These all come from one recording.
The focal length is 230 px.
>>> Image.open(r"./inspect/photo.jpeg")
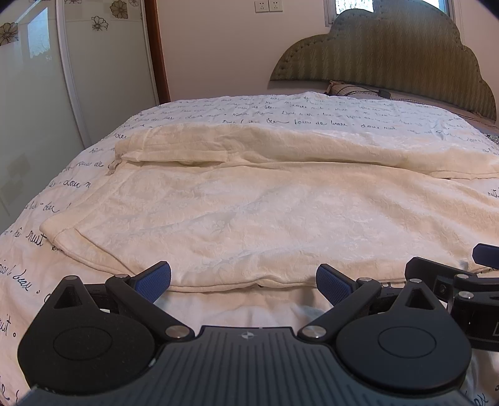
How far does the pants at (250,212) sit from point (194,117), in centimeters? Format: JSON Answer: {"value_cm": 42.4}
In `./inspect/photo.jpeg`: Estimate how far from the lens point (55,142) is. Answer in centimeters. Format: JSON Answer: {"value_cm": 63.2}
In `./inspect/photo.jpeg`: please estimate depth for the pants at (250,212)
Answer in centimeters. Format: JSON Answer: {"value_cm": 25.2}
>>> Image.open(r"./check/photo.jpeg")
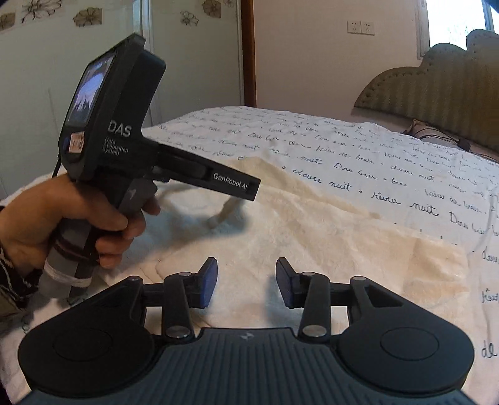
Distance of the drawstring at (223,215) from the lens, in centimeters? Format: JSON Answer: {"value_cm": 22.0}
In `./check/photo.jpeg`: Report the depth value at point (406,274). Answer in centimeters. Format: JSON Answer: {"value_cm": 16.0}
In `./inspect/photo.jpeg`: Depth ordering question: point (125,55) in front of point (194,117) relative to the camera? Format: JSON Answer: {"value": false}
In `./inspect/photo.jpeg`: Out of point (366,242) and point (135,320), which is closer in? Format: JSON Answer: {"value": "point (135,320)"}
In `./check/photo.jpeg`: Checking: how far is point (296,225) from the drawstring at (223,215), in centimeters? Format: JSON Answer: {"value_cm": 6.9}
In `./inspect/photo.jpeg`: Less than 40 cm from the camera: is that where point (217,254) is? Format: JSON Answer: {"value": true}
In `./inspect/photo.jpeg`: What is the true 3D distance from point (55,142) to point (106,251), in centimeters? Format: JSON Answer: {"value_cm": 78.4}
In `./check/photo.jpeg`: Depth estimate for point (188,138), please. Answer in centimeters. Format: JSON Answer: {"value_cm": 51.8}
